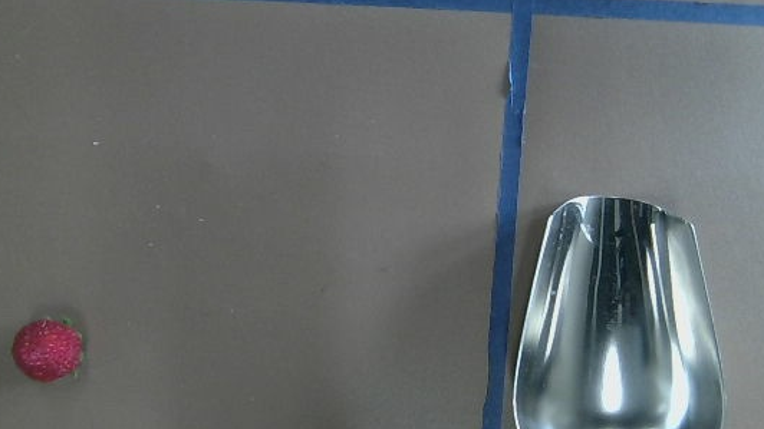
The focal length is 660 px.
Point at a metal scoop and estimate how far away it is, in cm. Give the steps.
Position in the image: (619, 360)
Edges: (513, 406), (723, 406)
Span in pixels = 723 - 513 = 210 px
True span ≈ 9.7 cm
Distance from the camera = focal length × true span / span in pixels = 660 × 9.7 / 210 = 30.5 cm
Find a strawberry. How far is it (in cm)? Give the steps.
Position in the image: (48, 350)
Edges: (48, 319), (48, 382)
Span in pixels = 382 - 319 = 63 px
True span ≈ 3.2 cm
Distance from the camera = focal length × true span / span in pixels = 660 × 3.2 / 63 = 33.5 cm
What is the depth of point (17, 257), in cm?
34.7
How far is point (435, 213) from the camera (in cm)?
33.9
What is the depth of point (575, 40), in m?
0.330
